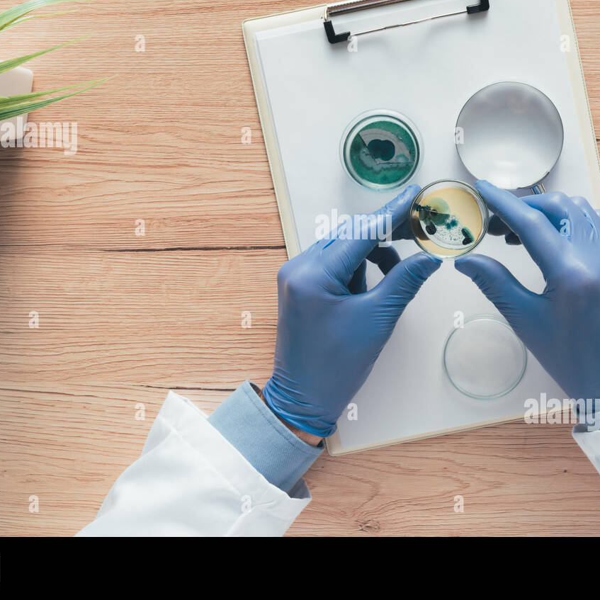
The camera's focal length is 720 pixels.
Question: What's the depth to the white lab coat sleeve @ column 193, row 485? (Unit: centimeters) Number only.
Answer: 47.6

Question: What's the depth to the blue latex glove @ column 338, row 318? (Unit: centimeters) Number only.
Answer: 49.2

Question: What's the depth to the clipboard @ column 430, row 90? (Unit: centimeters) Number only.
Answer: 51.3

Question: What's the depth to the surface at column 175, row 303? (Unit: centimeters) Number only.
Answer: 53.5

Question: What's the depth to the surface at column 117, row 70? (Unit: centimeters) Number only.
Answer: 53.2

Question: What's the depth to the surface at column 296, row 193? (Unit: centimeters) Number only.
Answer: 52.0

